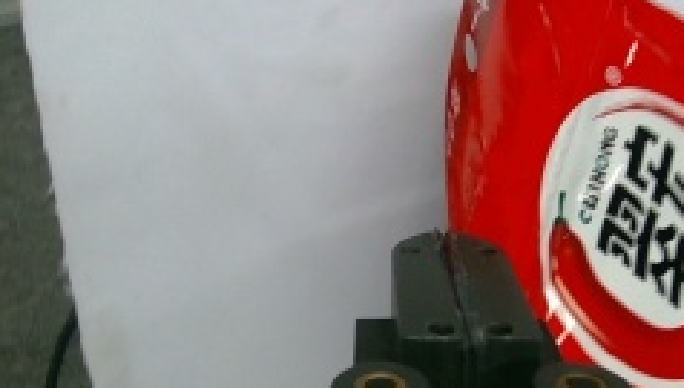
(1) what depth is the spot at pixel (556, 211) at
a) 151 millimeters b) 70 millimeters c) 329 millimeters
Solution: a
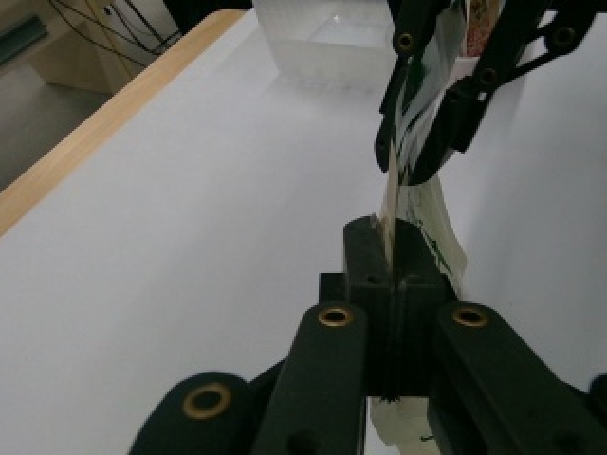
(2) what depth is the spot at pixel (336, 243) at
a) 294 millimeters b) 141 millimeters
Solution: a
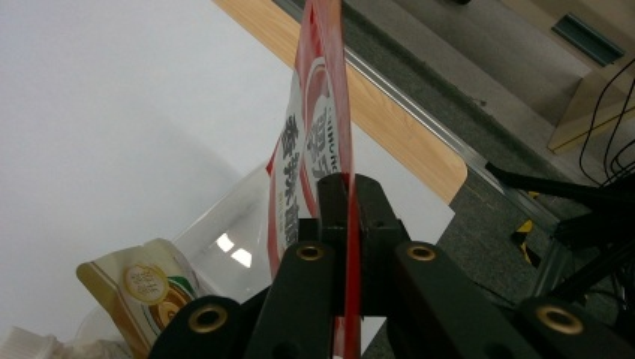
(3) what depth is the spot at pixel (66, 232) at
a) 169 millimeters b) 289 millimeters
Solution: b
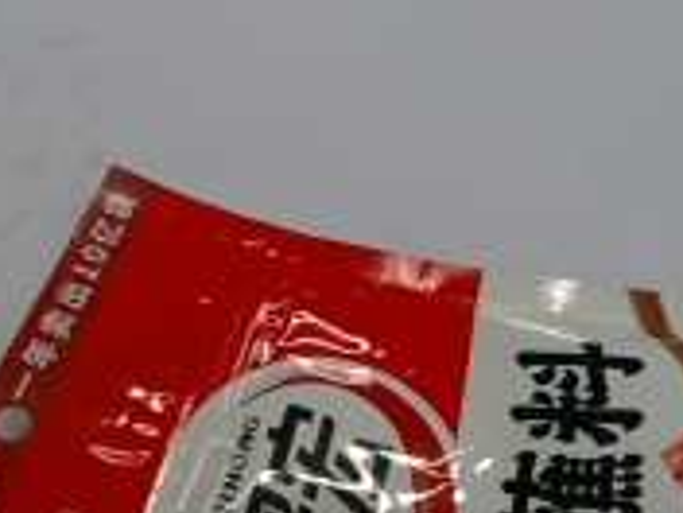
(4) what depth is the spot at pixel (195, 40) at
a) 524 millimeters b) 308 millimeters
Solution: b
